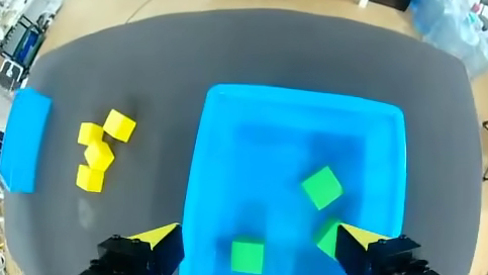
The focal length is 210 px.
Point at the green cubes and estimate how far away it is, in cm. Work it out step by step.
Position in the image: (321, 187)
Opposite edges: (309, 198), (336, 178)
Size in pixels = √((336 − 309)² + (198 − 178)²) = 34 px
True size ≈ 3.0 cm
Depth = focal length × true size / size in pixels = 210 × 3.0 / 34 = 18.5 cm
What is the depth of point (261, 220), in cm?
21.4
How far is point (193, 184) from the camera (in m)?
0.16
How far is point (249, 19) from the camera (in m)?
0.27
